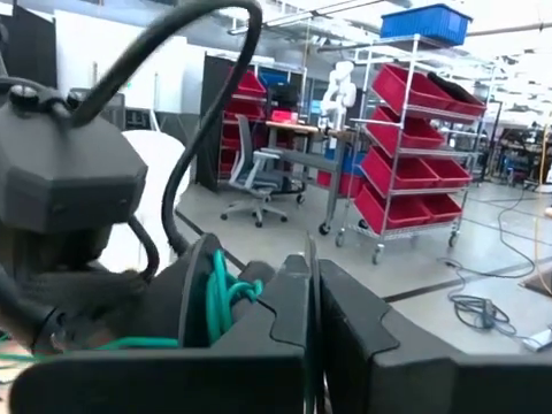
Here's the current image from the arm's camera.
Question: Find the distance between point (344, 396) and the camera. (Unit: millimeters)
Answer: 73 millimeters, roughly.

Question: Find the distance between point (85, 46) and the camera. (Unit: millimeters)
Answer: 3735 millimeters, roughly.

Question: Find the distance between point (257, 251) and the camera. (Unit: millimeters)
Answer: 3005 millimeters, roughly.

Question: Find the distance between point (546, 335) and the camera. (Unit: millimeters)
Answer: 2159 millimeters, roughly.

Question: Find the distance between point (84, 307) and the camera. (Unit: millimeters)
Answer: 182 millimeters, roughly.

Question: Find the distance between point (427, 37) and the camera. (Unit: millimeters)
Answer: 2697 millimeters, roughly.

